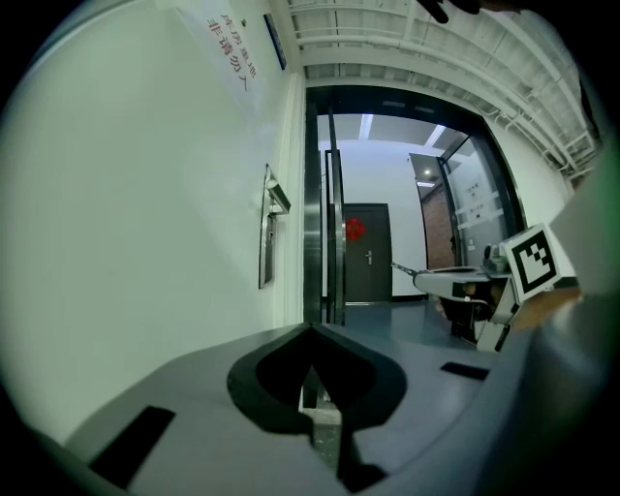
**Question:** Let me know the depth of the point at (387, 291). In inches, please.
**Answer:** 102.8 in

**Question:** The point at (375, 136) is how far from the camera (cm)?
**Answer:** 294.0 cm

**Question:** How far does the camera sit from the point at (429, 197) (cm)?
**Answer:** 275.1 cm

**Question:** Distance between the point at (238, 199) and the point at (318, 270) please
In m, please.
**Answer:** 0.503 m

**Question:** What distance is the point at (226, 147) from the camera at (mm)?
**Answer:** 205 mm

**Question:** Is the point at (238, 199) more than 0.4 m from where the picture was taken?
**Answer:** No

